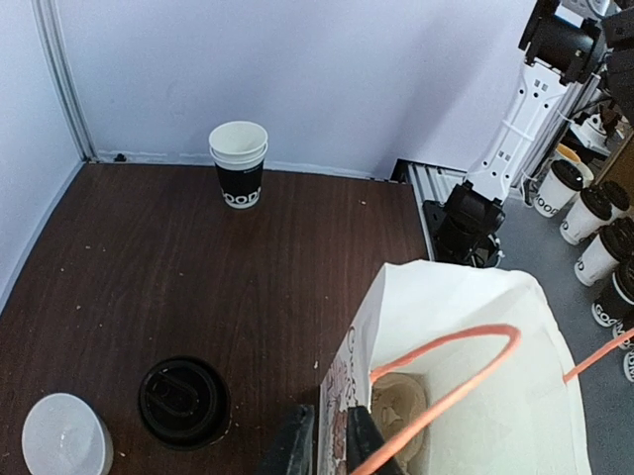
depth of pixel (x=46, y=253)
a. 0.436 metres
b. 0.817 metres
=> a.
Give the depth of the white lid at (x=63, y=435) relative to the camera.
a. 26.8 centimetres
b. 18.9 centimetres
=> a.
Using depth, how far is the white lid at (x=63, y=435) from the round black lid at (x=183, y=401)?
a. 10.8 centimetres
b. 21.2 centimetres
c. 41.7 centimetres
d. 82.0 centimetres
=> b.
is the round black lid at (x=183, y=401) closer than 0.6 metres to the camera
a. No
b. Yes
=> b.
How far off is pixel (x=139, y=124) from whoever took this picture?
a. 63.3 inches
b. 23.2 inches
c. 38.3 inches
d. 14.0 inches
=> b.
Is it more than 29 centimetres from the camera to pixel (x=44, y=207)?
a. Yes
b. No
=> a.
